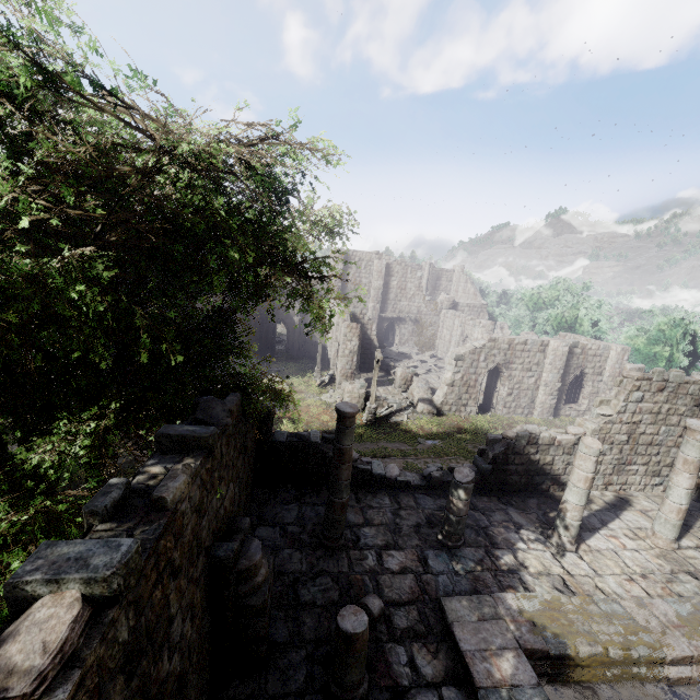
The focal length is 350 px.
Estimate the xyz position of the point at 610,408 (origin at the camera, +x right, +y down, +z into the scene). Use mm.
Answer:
(9584, 2150, 12859)

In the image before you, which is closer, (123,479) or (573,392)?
(123,479)

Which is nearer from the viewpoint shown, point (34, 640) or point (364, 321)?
point (34, 640)

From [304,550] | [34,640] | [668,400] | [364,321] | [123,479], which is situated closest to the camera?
[34,640]

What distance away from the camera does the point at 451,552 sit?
973 centimetres

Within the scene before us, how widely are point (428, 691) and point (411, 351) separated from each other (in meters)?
33.3

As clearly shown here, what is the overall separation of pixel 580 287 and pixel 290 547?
50505mm

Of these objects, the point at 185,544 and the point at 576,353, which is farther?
the point at 576,353

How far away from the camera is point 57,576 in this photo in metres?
2.69

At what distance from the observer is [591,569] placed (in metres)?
9.70

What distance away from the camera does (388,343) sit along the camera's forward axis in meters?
50.6

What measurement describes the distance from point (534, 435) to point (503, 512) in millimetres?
2848

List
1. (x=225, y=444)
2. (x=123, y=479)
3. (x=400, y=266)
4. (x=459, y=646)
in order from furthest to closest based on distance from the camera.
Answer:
(x=400, y=266) > (x=459, y=646) > (x=225, y=444) > (x=123, y=479)

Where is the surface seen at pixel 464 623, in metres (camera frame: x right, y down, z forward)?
(2.41, 5.79, 7.39)

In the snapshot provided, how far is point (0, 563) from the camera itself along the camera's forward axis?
34.2 feet

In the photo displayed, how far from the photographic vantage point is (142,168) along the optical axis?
3.45 metres

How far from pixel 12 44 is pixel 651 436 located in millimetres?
18088

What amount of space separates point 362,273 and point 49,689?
4137 cm

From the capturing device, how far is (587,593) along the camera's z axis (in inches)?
351

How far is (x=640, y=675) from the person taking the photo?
23.9 feet

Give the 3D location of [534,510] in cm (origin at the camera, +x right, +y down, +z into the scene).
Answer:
(631, 548, 1198)

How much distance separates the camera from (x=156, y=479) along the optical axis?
4.40 m

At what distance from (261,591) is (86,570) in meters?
4.43
